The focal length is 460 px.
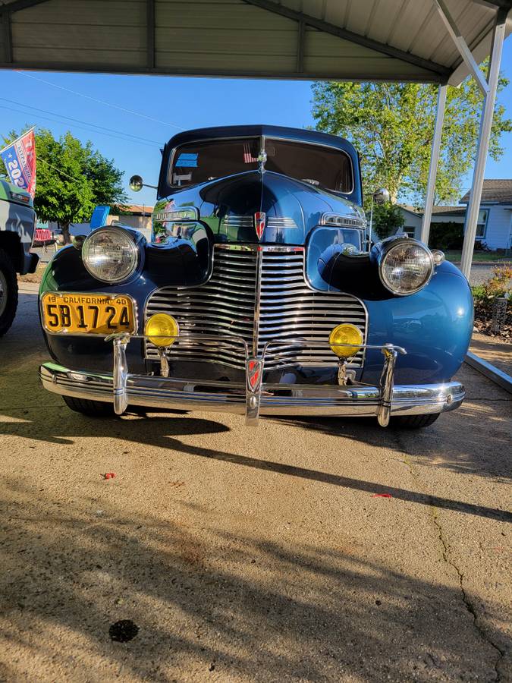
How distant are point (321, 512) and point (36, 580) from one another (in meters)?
1.18

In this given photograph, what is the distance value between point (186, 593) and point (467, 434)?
7.32 feet

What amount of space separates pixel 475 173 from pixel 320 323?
4.84m

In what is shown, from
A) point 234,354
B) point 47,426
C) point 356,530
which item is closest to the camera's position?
point 356,530

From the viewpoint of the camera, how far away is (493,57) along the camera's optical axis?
5469 millimetres

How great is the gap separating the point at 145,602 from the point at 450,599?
3.46 ft

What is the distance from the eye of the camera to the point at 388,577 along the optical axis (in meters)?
1.71

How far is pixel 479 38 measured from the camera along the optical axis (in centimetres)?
617

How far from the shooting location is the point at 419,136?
2308 cm

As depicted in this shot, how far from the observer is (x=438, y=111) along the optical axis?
739 cm

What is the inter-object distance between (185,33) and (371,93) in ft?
62.1

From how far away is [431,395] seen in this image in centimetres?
238

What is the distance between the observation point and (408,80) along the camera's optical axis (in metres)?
7.32

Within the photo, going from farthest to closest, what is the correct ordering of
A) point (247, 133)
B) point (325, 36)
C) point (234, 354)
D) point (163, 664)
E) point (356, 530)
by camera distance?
1. point (325, 36)
2. point (247, 133)
3. point (234, 354)
4. point (356, 530)
5. point (163, 664)

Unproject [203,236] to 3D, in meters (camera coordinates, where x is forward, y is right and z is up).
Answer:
(2.62, -0.30, 0.60)

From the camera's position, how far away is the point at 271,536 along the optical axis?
1.92m

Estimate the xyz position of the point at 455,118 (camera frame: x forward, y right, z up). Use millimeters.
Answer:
(24453, 10535, 11797)

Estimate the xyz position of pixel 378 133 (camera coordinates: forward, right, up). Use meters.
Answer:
(23.48, 6.19, 10.52)

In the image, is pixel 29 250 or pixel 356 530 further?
pixel 29 250

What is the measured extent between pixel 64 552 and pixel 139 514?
1.17 feet

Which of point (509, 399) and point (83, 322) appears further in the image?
point (509, 399)

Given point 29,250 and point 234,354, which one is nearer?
point 234,354

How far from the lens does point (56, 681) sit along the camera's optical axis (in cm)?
126
